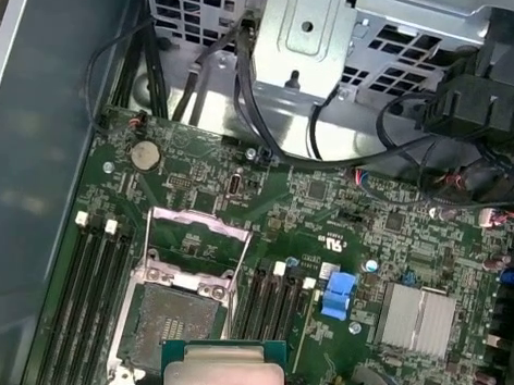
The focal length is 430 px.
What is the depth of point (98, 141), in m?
0.307
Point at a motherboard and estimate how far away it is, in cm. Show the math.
Position in the image: (196, 237)
Opposite edges: (56, 262), (491, 379)
Apparent size = sqrt((491 - 56)**2 + (379 - 262)**2) = 450 px
Actual size ~ 30.7 cm
Distance from the camera = focal length * actual size / apparent size = 430 * 30.7 / 450 = 29.3 cm
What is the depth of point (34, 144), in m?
0.215
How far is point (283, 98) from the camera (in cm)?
32.3
